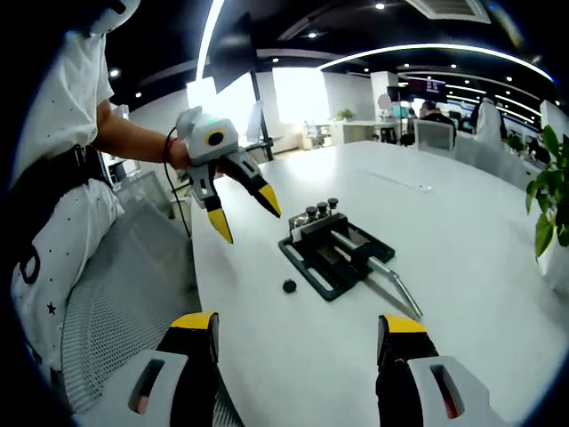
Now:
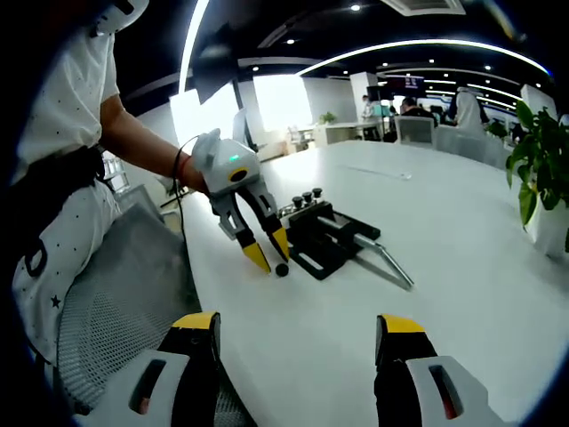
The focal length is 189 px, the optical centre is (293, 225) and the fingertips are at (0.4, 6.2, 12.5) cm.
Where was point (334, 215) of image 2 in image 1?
[349, 229]
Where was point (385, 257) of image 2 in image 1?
[398, 286]
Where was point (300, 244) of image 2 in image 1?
[311, 258]
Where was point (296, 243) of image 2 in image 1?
[306, 257]
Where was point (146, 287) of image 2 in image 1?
[148, 290]
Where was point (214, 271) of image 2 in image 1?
[220, 277]
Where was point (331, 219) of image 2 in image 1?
[345, 235]
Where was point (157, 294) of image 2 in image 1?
[160, 297]
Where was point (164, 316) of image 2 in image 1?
[165, 321]
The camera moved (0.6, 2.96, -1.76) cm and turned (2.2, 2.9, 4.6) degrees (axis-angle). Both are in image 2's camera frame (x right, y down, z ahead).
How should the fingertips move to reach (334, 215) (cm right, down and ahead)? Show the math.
Match in image 1: (349, 229)
Lens distortion: small
Corrected for the turn = (349, 229) rotated by (-2.2, -2.9, -4.6) degrees = (339, 232)
Disparity in y = 232 - 215 = 17 px
Pixels from centre = 232 - 225 = 7 px
Depth = (focal length · move down - pixels from centre · move ahead) / disparity = (189 · 2.96 - 7 · (-1.76)) / 17 = (559.44 - (-12.32)) / 17 = 571.76 / 17 = 33.6 cm
Right of the camera ≈ 7.5 cm
Down from the camera ≈ -1.8 cm
Offset = (right, down, depth) - fingertips = (7.5, -1.8, 33.6) - (0.4, 6.2, 12.5) = (7.1, -8.0, 21.1) cm
If I closed now, would that point be between the fingertips? no
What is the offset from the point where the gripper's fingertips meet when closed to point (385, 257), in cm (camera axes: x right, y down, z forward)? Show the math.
Match in image 1: (398, 286)
Lens distortion: too large to triangulate
Depth by eye ≈ 21.3 cm
Right of the camera ≈ 11.4 cm
Down from the camera ≈ 4.0 cm
Offset = (right, down, depth) - fingertips = (11.4, 4.0, 21.3) - (0.4, 6.2, 12.5) = (11.0, -2.2, 8.8) cm
If I closed now, would that point be between the fingertips? no
